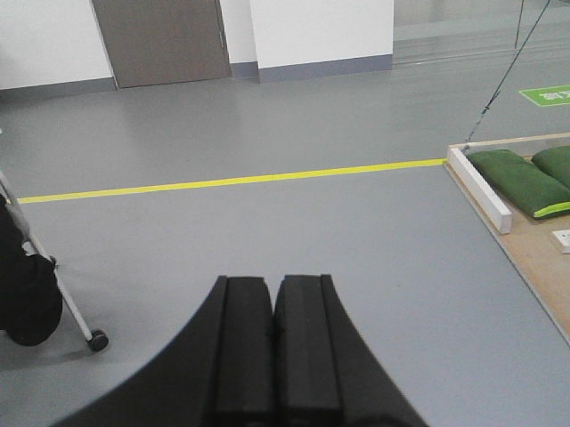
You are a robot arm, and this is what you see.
Need depth of the surface at (296, 67) from the camera.
The camera is 3.17 m from the surface at (296, 67).
From this vantage point, how far off is the surface at (563, 52)?
Maybe 3.00 m.
closer one? the surface at (512, 269) / the surface at (509, 383)
Going with the surface at (509, 383).
Distance of the surface at (166, 273) from the lens?
Maybe 1.53 m.
What's the camera's distance to the surface at (230, 406)?
Its depth is about 0.08 m.
What depth would a depth sensor at the camera report for the surface at (517, 173)?
Roughly 1.61 m from the viewpoint.
Tell me how far it is between the surface at (166, 273) and the surface at (512, 269).
roughly 1.11 m
